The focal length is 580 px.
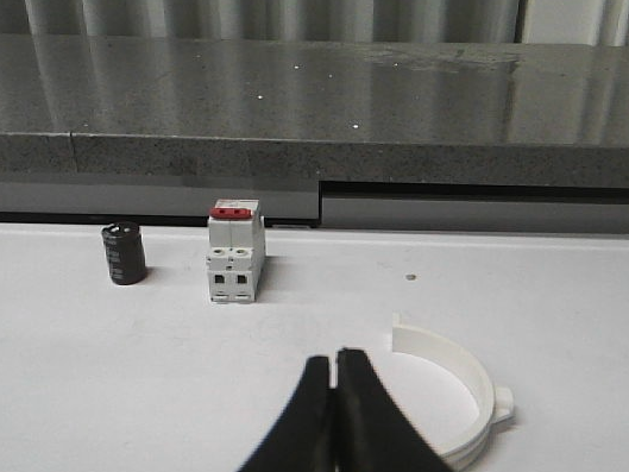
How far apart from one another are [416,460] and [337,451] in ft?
0.063

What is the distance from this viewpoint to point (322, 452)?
82mm

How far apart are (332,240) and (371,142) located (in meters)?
0.105

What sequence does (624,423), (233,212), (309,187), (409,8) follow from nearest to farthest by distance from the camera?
(624,423), (233,212), (309,187), (409,8)

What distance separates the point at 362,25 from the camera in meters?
1.046

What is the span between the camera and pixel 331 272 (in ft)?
1.691

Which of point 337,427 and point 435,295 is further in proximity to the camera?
point 435,295

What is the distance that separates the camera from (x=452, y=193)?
0.574m

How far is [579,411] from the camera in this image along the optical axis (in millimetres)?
363

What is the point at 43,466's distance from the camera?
331 mm

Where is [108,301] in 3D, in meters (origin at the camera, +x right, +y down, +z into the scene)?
(-0.165, 0.053, 0.478)

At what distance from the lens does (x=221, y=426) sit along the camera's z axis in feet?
1.169

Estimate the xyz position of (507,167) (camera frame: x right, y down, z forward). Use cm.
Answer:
(17.5, -6.3, 52.9)

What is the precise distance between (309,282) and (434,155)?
0.162 metres

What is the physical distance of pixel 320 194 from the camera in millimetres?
575

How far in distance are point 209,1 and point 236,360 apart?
2.747 ft

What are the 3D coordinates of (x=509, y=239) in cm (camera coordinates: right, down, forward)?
(19.1, 0.3, 57.1)

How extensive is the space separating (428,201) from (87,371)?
0.337 m

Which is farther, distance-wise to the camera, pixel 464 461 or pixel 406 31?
pixel 406 31

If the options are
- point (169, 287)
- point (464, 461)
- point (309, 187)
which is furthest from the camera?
point (309, 187)

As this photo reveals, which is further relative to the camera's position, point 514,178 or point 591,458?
point 514,178

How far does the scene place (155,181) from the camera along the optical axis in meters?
0.571

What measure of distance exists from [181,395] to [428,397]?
0.521 ft
